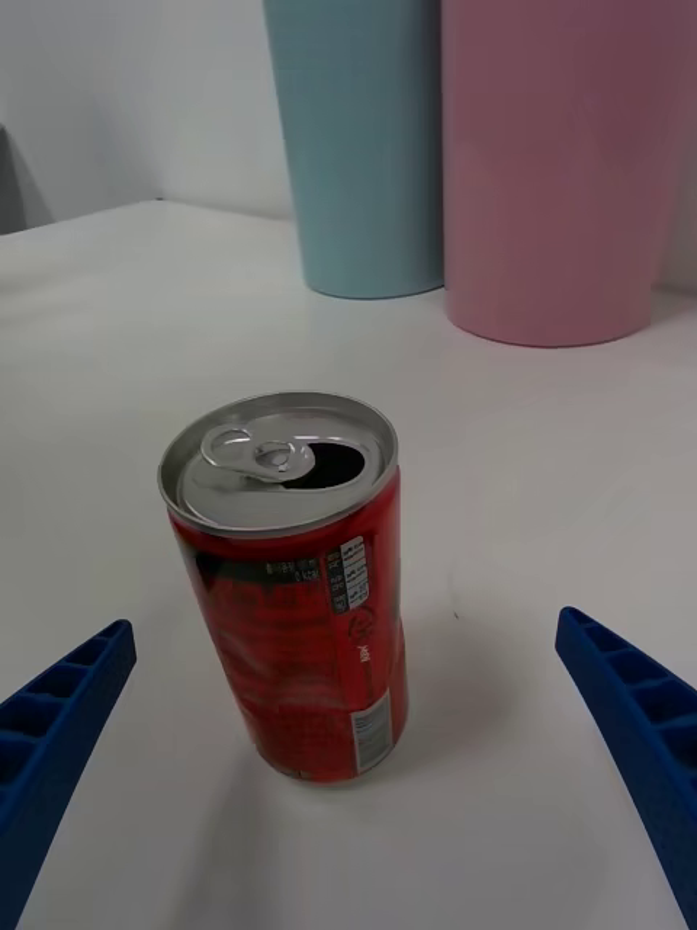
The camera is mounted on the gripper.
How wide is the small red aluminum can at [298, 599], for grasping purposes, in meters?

about 0.047 m

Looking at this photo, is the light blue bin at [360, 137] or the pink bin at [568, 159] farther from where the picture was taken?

the light blue bin

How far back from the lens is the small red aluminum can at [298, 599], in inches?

about 4.5 in

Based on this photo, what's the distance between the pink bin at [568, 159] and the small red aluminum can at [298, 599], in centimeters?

about 31.5 cm

